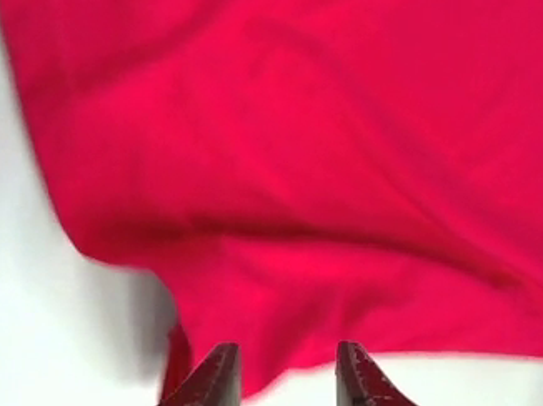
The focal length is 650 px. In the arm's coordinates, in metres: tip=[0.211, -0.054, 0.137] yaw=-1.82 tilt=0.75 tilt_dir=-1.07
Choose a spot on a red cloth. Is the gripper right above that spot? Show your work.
Red cloth: at (382, 110)
Spot straight below the gripper: (101, 218)
Offset right in the picture ~ 0.139 m
Offset up in the picture ~ 0.028 m
Picture right, in the arm's axes = (cos(yaw), sin(yaw)) = (cos(-1.82), sin(-1.82)) = (-0.247, -0.969)
Picture up, in the arm's axes = (-sin(yaw), cos(yaw)) = (0.969, -0.247)
Move = offset right * picture right + offset up * picture up = 0.139 * (-0.247, -0.969) + 0.028 * (0.969, -0.247) = (-0.007, -0.142) m
Target = tip + move = (0.211, -0.054) + (-0.007, -0.142) = (0.204, -0.196) m
Distance to move = sqrt((-0.007)**2 + (-0.142)**2) = 0.142 m
Lined up (within 0.02 m)? 0.142 >= 0.02, so no
